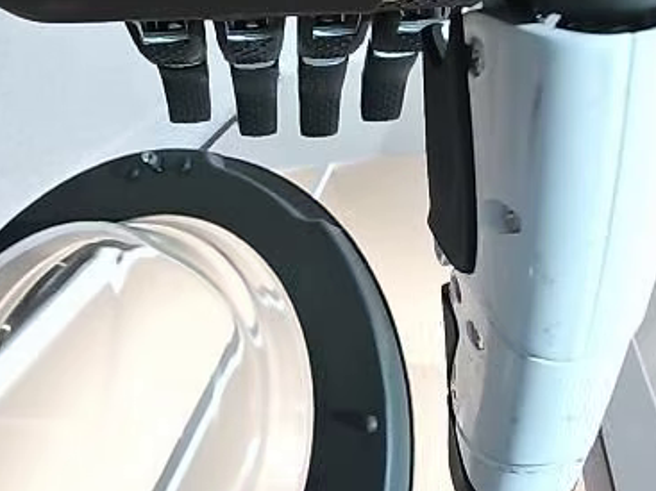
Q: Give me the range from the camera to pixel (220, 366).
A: about 13.6 inches
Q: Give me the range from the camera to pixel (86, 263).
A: about 14.8 inches
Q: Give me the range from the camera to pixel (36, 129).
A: about 30.3 inches
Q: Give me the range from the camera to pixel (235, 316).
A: about 14.1 inches
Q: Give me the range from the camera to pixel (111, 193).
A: about 18.1 inches
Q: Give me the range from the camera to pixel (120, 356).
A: about 14.1 inches
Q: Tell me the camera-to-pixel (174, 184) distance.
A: about 17.6 inches
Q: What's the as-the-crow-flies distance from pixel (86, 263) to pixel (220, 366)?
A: about 4.6 inches
